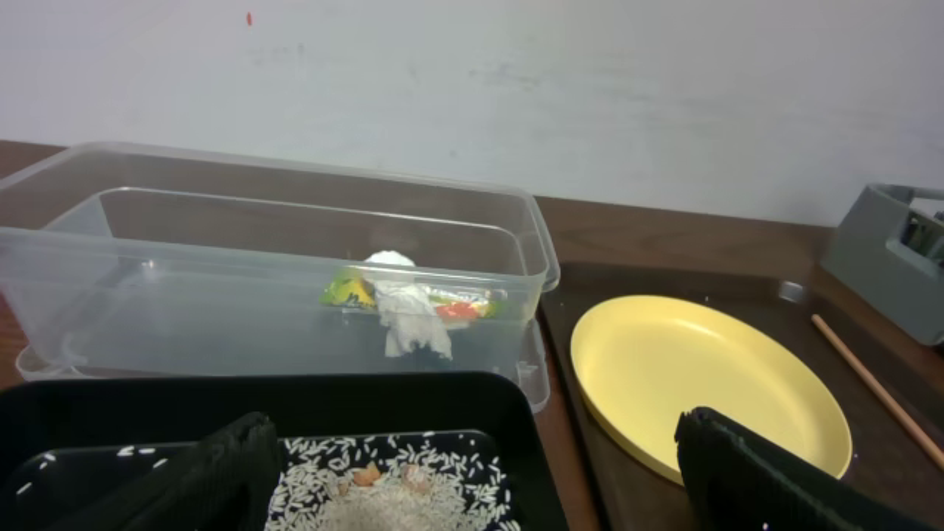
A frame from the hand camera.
> side-to-side offset of the yellow plate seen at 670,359 from fingertips
right 15.0 cm
> How close are the fingertips to the black tray seen at 77,419, distance-wise?
24.8 cm
> How far does the hand need to go straight ahead to be even with the yellow plate?
22.8 cm
